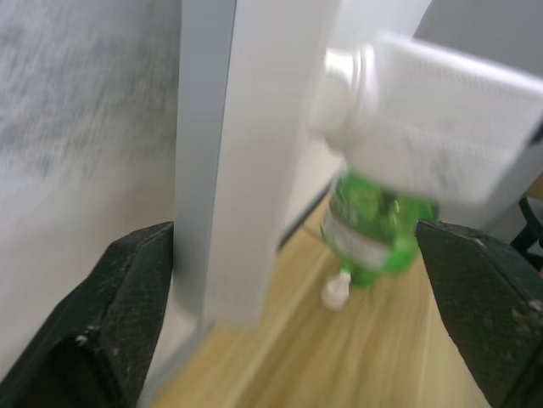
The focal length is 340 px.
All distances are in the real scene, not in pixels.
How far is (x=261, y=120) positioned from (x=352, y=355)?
0.984ft

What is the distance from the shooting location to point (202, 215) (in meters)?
0.084

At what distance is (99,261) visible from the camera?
70 mm

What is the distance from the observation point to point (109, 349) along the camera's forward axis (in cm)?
5.8

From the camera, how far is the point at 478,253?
2.82 inches

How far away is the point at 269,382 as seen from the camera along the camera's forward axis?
10.80 inches

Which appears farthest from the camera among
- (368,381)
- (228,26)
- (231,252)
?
(368,381)

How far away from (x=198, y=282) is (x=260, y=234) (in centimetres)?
2.3

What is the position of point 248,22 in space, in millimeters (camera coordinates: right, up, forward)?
(-5, 35, 64)

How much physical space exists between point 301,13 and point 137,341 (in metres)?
0.073

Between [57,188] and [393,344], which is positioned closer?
[57,188]

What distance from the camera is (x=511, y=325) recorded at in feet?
0.203

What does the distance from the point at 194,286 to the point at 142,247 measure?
25 mm

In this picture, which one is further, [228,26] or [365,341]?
[365,341]

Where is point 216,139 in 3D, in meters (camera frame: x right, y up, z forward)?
(-0.012, 0.014, 0.075)

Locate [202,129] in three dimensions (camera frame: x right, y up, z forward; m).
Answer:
(-0.016, 0.016, 0.075)

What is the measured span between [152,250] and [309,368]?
261 millimetres

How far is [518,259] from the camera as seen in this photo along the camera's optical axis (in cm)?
6.8

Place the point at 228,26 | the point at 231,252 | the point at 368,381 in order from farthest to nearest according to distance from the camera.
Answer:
the point at 368,381 → the point at 231,252 → the point at 228,26

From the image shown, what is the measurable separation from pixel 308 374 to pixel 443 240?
0.245 meters

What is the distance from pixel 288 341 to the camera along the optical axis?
12.24 inches

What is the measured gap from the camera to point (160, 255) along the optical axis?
0.264 ft

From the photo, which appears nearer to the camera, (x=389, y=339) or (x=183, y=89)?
(x=183, y=89)
